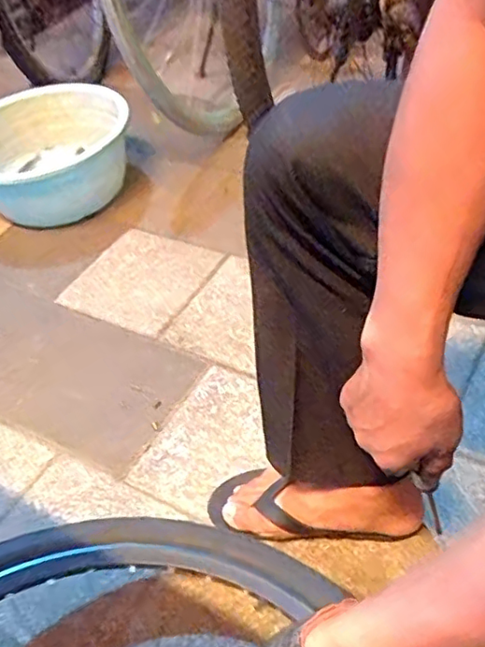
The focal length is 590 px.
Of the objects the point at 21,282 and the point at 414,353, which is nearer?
the point at 414,353

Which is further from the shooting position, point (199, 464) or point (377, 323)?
point (199, 464)

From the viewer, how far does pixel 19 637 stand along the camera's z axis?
2.271 feet

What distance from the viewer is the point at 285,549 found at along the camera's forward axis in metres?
0.73

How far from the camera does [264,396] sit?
642 millimetres

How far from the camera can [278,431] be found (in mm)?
638

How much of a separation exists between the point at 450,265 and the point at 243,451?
1.668ft

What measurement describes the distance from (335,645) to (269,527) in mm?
346

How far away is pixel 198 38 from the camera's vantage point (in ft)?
5.24

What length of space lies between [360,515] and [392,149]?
0.42 metres

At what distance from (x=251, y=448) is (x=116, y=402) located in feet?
0.79

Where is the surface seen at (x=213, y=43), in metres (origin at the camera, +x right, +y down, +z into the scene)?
(-0.073, -0.705, 1.644)

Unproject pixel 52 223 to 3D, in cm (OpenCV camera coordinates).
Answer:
(-40.4, -20.3, 131.0)

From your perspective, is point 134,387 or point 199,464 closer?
point 199,464

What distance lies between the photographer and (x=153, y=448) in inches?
34.37

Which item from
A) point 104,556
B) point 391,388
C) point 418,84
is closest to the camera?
point 418,84

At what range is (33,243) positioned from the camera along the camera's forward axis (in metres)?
1.29

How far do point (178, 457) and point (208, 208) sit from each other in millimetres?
606

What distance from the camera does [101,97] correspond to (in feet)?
4.69

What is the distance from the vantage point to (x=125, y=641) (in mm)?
673

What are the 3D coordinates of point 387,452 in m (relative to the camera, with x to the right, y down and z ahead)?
(0.119, 0.107, 0.474)

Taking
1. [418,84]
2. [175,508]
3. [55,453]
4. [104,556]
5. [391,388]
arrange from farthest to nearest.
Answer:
1. [55,453]
2. [175,508]
3. [104,556]
4. [391,388]
5. [418,84]
